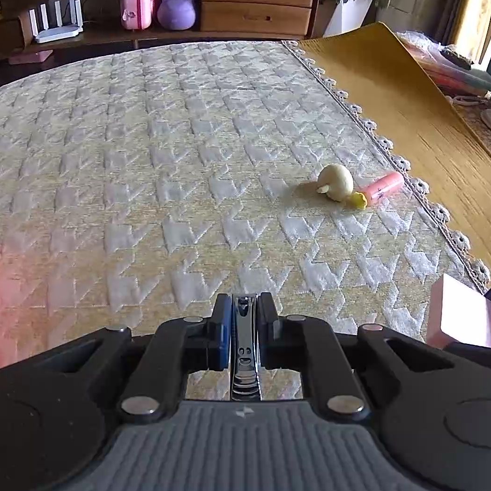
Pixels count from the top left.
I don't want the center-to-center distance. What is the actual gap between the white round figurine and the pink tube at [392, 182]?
0.9 centimeters

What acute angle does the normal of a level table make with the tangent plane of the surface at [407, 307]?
90 degrees

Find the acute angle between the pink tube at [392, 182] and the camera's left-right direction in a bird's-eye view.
35 degrees

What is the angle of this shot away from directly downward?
38 degrees

